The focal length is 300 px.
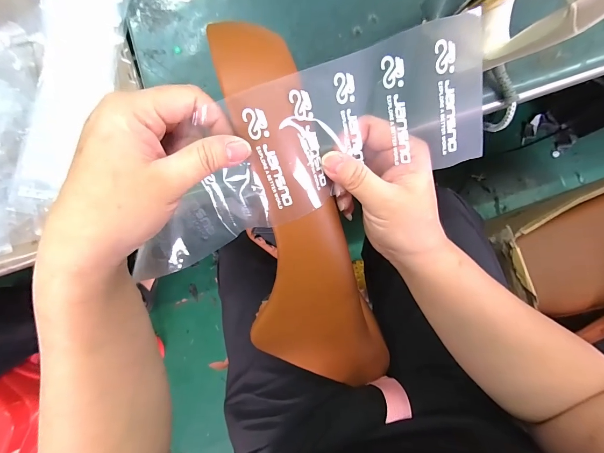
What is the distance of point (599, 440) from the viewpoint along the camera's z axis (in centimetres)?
21.6

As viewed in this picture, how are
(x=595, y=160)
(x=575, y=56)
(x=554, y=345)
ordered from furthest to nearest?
(x=595, y=160)
(x=575, y=56)
(x=554, y=345)

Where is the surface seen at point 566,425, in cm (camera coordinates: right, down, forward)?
(20.3, 15.4, 23.8)

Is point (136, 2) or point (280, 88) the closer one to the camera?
point (280, 88)

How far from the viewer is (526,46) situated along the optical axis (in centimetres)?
30.4

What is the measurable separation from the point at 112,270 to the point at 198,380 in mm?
1087

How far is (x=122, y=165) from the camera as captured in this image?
0.494 feet

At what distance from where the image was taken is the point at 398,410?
0.312 meters

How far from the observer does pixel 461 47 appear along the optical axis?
194 mm

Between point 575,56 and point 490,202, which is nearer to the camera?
point 575,56

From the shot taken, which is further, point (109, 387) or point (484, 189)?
point (484, 189)

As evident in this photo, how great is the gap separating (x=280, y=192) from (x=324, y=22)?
0.999ft

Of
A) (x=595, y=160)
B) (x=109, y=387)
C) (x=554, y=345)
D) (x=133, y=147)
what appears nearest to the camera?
(x=133, y=147)

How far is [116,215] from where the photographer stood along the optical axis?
149 millimetres

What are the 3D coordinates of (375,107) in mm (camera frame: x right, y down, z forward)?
(49, -81, 209)

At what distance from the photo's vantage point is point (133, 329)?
20.2cm

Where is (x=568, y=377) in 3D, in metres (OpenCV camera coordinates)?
(0.212, 0.121, 0.248)

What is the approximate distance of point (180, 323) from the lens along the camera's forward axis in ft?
3.567

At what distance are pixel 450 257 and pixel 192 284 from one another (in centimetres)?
101.7

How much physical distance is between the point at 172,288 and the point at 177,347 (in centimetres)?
21.9

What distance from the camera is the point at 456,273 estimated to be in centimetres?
24.0

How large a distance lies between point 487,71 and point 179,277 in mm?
1060

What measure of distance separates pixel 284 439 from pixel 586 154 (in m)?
1.236
